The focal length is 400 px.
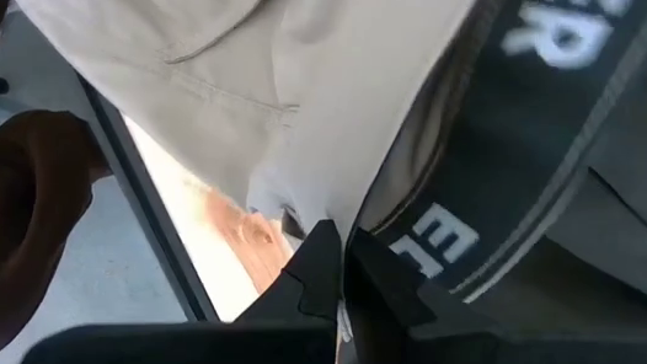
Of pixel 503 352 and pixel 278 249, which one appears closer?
pixel 503 352

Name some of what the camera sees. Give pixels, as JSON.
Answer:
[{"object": "lettered waistband", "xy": [512, 133]}]

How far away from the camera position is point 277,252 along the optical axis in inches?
8.93

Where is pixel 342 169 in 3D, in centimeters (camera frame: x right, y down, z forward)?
(0.6, -0.4, 12.3)

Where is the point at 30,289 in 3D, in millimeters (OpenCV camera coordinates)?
(-344, 126, 447)

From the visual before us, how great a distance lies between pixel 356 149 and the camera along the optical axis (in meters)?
0.122

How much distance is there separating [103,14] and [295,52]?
93 mm

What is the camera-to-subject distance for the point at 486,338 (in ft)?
0.134

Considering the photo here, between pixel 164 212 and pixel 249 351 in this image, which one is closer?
pixel 249 351

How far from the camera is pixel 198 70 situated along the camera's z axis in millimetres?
174

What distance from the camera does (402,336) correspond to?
6.1 centimetres

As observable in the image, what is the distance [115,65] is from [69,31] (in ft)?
0.081

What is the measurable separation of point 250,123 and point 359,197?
0.248ft

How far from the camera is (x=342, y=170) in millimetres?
123

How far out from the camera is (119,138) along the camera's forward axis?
8.18 inches

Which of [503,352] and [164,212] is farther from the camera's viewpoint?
[164,212]

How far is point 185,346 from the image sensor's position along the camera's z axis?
35mm

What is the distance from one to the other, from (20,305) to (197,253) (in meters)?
0.349
